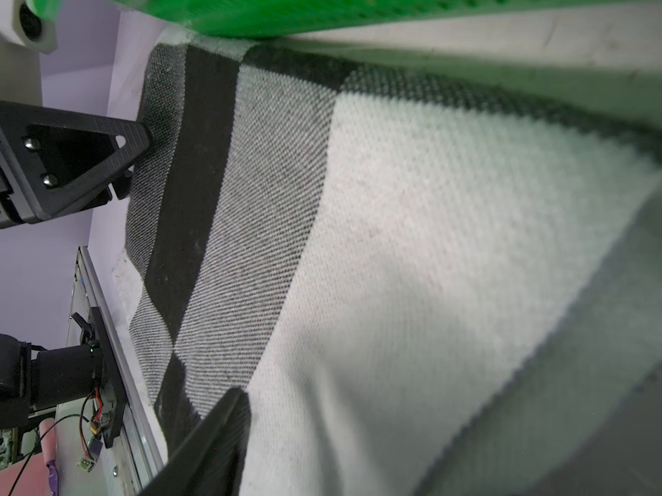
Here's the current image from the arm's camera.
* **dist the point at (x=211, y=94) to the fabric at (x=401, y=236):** 0.150m.
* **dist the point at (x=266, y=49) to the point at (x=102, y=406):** 0.422m.
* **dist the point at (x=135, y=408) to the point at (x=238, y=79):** 0.323m.
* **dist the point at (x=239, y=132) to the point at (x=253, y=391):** 0.121m.
